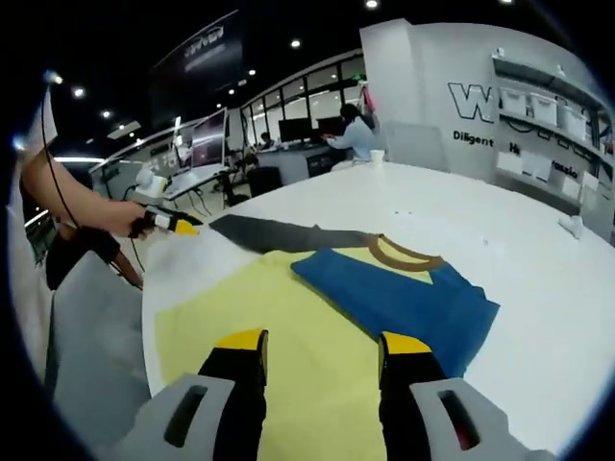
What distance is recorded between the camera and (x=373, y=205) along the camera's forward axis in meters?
0.526

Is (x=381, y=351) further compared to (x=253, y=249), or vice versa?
(x=253, y=249)

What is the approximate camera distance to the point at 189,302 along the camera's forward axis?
282mm

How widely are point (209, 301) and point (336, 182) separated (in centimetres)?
61.0

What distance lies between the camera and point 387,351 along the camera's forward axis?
0.273 feet

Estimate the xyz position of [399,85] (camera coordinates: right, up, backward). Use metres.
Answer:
(0.997, 1.915, -1.835)

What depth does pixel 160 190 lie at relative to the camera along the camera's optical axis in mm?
330

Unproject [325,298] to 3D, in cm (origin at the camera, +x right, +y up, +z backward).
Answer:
(0.9, -7.8, -26.9)

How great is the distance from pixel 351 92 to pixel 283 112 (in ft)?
7.054

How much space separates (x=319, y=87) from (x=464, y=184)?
4177 mm

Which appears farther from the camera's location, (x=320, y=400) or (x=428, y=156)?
(x=428, y=156)

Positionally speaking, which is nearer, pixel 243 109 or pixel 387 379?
pixel 387 379

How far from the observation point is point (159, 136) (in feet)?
13.199

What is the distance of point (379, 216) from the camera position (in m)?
0.462

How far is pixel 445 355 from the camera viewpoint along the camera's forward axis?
15.6cm

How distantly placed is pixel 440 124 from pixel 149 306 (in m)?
2.844

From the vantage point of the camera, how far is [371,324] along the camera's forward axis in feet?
0.715

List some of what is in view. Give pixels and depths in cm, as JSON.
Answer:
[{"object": "brown collar", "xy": [405, 254], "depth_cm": 32.6}, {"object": "yellow sheet", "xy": [298, 365], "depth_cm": 18.7}, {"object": "grey cloth", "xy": [279, 234], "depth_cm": 43.4}, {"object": "blue cloth", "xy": [399, 300], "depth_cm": 24.2}]
